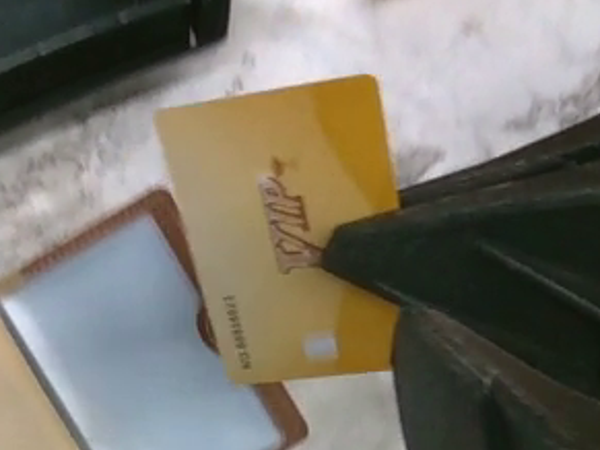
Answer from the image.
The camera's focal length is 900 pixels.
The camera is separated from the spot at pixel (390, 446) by 370 mm.
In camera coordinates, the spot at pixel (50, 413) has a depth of 286 mm.
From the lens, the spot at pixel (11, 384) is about 285 mm away.
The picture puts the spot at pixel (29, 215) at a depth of 310 mm.
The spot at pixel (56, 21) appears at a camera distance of 326 mm.
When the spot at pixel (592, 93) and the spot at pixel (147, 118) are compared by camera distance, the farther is the spot at pixel (592, 93).
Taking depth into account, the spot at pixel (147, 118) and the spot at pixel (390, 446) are 164 mm apart.
